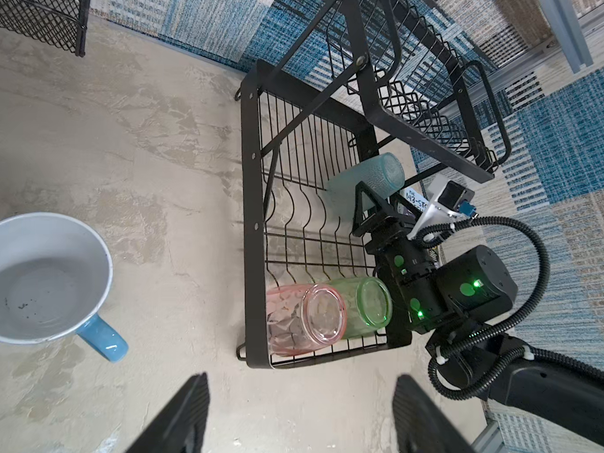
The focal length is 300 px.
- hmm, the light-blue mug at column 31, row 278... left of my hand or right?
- Left, that's it.
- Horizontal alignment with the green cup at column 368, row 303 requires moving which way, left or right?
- Looks like right.
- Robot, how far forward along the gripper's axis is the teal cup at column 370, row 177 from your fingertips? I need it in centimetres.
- Roughly 38.6 centimeters.
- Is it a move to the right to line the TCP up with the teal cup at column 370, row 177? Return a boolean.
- True
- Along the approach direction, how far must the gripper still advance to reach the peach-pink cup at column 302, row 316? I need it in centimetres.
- Still 17.4 centimeters.
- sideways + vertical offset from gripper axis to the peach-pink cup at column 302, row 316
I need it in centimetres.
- In gripper coordinates, pointing the fingers straight at the peach-pink cup at column 302, row 316 calls for a shift of 0.2 centimeters left and 13.4 centimeters down.
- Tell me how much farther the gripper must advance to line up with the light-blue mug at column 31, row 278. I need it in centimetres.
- Approximately 15.8 centimeters.
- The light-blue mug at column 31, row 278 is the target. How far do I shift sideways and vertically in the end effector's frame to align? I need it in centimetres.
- The in-plane displacement from the gripper axis to the light-blue mug at column 31, row 278 amounts to 24.9 centimeters left and 7.6 centimeters down.
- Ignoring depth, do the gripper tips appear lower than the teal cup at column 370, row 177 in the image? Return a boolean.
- True.
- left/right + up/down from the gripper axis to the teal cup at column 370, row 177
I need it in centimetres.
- To line the gripper up with the teal cup at column 370, row 177 in its own frame, it should move 10.6 centimeters right and 6.2 centimeters down.
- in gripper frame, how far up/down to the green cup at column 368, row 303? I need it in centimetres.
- The up/down offset of the green cup at column 368, row 303 from the tool axis, in the end effector's frame, is 16.6 centimeters down.
